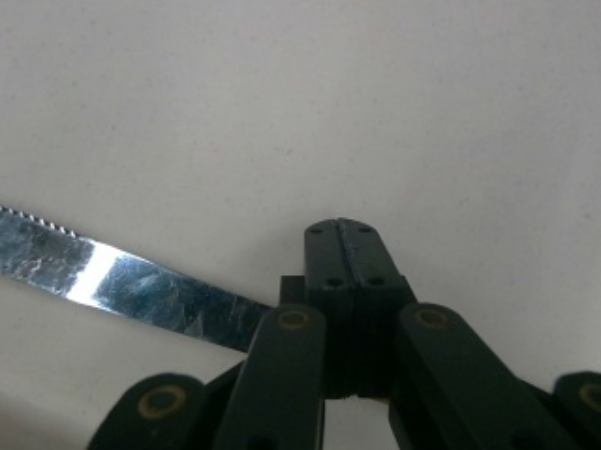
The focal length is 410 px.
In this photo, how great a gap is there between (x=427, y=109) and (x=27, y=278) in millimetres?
118

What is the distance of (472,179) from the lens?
12.2 centimetres

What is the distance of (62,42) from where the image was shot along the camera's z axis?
0.107 m

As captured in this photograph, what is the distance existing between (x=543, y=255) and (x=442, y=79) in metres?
0.062

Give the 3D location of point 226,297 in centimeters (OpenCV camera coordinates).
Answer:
(-1.9, 1.9, 10.6)

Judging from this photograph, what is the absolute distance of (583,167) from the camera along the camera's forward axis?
128 mm

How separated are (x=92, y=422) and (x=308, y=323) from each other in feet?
0.223

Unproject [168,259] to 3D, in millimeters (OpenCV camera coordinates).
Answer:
(-34, 9, 106)

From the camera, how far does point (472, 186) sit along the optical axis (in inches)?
4.80

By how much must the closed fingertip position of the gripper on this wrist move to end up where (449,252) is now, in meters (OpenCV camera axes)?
(0.032, 0.002, 0.006)

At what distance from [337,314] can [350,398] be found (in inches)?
1.43

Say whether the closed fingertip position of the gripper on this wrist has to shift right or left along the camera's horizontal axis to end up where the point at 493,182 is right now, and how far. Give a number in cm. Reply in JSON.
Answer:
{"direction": "right", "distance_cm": 4.7}

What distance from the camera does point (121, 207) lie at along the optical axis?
10.5cm

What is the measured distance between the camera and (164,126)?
109 mm

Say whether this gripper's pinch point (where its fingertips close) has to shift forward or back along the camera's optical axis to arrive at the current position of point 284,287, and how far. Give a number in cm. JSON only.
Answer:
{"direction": "back", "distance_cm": 2.8}

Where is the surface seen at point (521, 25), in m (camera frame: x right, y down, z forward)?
(0.072, -0.065, 0.130)

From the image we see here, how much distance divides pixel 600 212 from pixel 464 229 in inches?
1.85

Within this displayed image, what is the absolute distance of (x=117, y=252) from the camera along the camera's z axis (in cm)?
10.4

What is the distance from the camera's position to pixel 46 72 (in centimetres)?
10.5

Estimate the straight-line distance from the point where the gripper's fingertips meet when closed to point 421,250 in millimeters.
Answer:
24

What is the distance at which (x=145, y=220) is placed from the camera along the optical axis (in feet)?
0.348
